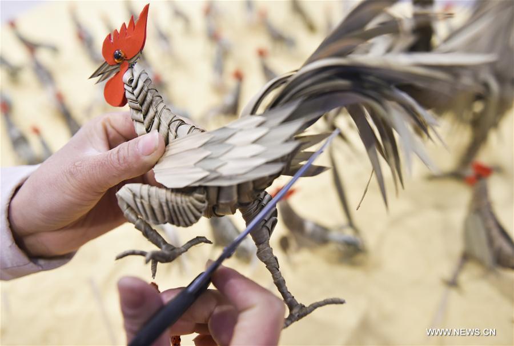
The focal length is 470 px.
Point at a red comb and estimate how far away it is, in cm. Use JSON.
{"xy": [127, 39], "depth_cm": 32.5}
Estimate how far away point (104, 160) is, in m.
0.340
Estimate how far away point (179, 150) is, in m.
0.310
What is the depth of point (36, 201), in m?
0.387
